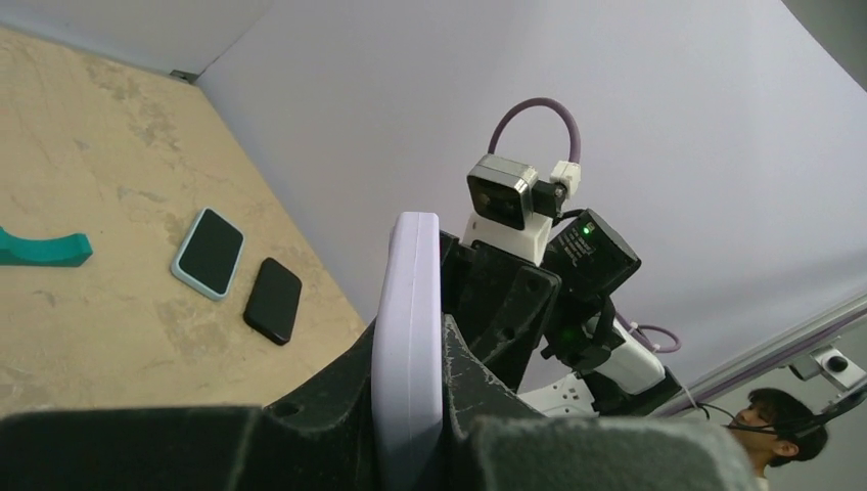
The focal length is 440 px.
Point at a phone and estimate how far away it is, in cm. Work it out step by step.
Pixel: (209, 255)
Edge pixels: (184, 240), (236, 267)
Apparent size = √((236 - 184)² + (267 - 240)²) = 59 px
Actual size ≈ 7.5 cm
Depth = focal length · actual size / apparent size = 440 · 7.5 / 59 = 55.9 cm
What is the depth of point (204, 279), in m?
0.56
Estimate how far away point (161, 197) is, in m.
0.59
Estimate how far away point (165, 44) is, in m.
0.76
